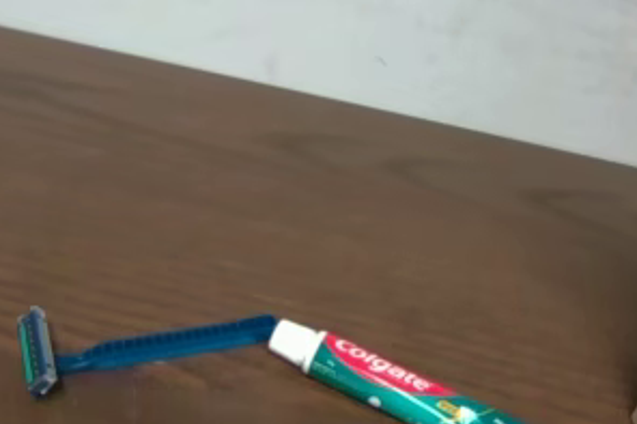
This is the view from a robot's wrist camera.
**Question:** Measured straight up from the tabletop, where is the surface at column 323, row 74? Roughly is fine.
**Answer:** 2 centimetres

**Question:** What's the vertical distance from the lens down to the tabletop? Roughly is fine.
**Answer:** 24 centimetres

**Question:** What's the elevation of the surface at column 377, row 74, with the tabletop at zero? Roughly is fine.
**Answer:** 3 centimetres

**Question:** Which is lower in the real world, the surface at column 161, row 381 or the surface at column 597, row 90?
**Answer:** The surface at column 161, row 381

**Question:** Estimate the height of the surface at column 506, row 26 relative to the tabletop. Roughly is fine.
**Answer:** 10 centimetres

